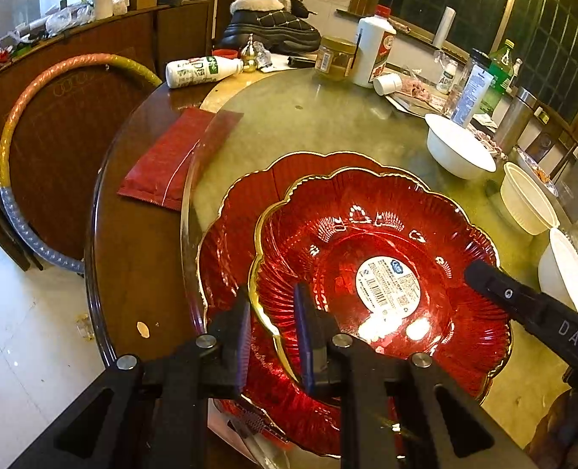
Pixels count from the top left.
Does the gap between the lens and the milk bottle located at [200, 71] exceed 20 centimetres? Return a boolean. true
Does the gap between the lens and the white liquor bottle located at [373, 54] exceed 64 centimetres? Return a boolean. false
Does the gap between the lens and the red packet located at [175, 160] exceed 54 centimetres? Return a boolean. false
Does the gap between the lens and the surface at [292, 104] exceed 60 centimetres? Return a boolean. false
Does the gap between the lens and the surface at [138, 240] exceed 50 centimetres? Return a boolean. false
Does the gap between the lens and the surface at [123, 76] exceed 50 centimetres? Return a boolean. true
